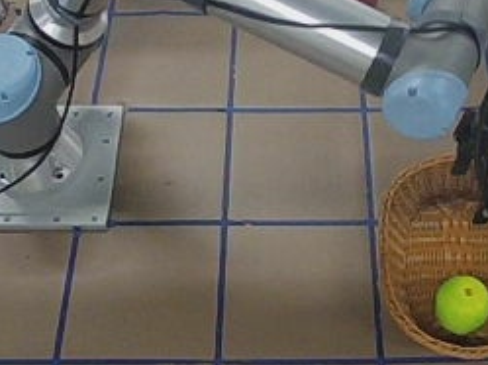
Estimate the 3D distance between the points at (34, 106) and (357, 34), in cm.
55.9
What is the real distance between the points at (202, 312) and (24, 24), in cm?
50.7
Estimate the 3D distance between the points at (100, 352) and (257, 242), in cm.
29.6
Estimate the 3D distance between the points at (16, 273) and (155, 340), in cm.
25.8
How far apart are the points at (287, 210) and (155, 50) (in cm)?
44.6
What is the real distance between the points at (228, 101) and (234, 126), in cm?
6.2
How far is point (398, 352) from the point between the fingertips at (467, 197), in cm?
24.8
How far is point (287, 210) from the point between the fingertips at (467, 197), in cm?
31.6
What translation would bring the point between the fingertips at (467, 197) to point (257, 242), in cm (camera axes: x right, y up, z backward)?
-30.0, -5.9, -16.0
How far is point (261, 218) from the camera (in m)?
1.19
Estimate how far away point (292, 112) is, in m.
1.30
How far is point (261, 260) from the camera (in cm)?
115.1
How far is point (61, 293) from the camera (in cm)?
112.2
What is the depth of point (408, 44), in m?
0.71
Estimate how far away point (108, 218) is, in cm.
118.3
